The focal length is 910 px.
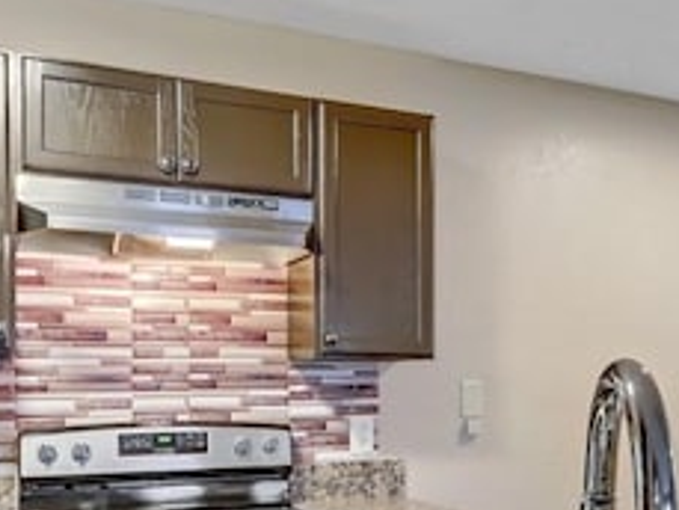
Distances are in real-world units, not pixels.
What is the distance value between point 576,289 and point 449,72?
2.95ft

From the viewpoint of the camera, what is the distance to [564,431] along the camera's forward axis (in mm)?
3222

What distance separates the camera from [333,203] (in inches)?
109

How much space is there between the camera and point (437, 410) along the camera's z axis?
3.10 metres

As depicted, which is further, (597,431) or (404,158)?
(404,158)

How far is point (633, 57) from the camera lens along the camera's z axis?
3112 millimetres

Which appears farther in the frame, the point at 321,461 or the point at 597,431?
the point at 321,461

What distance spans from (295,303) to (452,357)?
23.1 inches

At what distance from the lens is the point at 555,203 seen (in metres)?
3.34

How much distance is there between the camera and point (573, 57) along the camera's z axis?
10.3 ft

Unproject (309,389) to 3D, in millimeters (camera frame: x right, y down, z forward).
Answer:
(-88, 447, 3018)

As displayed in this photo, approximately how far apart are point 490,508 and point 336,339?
91 cm

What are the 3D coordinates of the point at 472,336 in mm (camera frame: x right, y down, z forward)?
(475, 288, 3179)

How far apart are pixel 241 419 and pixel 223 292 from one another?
0.41m

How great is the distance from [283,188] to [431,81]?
81 centimetres

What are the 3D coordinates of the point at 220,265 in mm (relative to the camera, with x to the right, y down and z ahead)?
(-353, 45, 2997)

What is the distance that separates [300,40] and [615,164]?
1247 millimetres

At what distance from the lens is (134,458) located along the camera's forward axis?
277 centimetres

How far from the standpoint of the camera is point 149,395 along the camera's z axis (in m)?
2.89

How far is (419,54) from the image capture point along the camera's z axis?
323 cm
